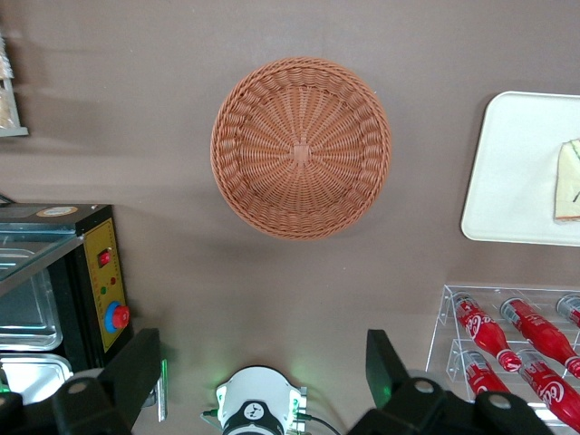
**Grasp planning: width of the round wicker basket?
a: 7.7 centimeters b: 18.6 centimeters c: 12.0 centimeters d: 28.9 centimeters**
d

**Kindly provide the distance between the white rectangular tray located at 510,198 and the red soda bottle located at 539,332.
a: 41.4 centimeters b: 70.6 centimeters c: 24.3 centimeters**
c

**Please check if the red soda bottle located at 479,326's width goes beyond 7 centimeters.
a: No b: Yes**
a

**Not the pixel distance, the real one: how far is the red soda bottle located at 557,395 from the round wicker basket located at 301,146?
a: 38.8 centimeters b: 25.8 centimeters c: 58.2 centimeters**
c

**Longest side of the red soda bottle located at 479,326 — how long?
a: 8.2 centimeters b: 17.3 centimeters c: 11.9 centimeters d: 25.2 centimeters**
b

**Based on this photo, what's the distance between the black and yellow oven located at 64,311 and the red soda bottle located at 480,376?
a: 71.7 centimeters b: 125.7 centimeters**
a

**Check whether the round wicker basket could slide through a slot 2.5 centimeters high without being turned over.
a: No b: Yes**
a

